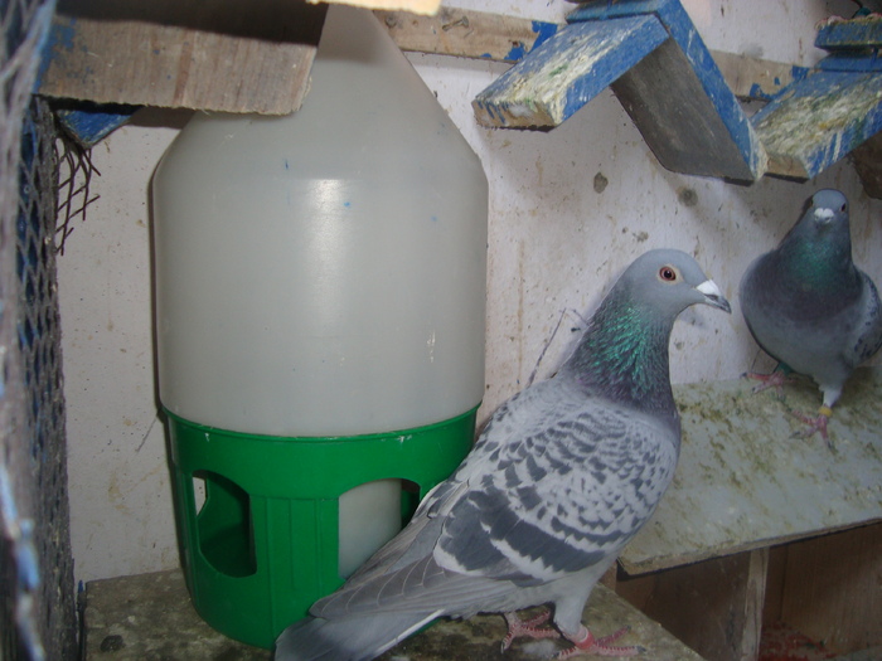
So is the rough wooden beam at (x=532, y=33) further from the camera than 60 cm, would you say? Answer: Yep
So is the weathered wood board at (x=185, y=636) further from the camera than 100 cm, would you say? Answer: Nope
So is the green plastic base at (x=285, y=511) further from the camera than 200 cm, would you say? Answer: Nope
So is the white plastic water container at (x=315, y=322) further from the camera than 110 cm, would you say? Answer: Nope
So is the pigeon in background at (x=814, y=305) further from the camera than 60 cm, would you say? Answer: Yep
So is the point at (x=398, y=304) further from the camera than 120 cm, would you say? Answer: Nope
